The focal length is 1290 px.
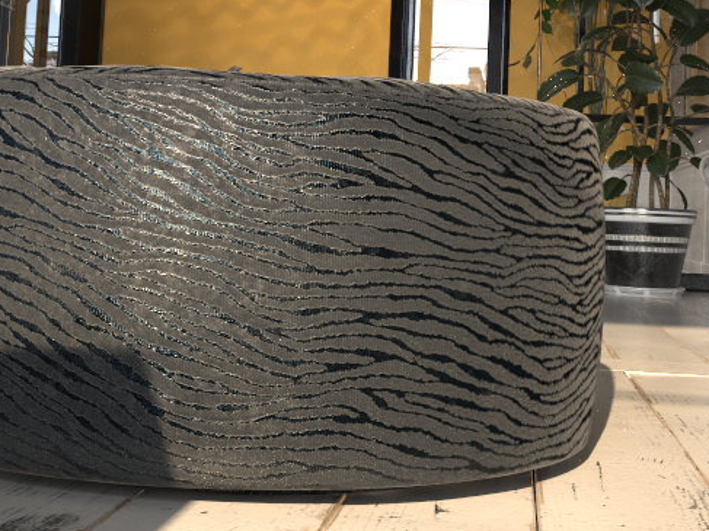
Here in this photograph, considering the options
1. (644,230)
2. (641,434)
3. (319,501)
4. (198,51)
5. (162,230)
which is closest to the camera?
(162,230)

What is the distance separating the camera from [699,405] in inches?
68.2

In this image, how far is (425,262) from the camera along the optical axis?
102cm

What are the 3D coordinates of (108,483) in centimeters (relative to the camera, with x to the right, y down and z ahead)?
(-20, 18, 108)

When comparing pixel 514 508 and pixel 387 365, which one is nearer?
pixel 387 365

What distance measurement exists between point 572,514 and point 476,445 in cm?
9

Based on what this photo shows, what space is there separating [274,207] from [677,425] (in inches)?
29.8

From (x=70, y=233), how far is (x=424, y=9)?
397 cm

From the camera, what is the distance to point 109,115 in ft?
3.24

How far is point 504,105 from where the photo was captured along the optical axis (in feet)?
3.52

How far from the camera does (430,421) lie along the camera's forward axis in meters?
1.03

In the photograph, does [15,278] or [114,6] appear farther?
[114,6]

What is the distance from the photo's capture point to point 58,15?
504cm

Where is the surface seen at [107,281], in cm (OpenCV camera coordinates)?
(-19, 1, 98)

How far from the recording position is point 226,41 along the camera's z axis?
7.73 m

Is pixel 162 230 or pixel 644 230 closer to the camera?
pixel 162 230

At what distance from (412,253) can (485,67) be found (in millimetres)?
3627

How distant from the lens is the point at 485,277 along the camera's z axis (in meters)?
1.05

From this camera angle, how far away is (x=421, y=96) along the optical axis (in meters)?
1.02

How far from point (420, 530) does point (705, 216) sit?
4062 mm

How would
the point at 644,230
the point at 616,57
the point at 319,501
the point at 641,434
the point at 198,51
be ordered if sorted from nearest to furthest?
the point at 319,501 → the point at 641,434 → the point at 644,230 → the point at 616,57 → the point at 198,51

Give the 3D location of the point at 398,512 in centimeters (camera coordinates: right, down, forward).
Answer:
(3, 19, 105)

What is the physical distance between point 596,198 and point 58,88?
505 mm
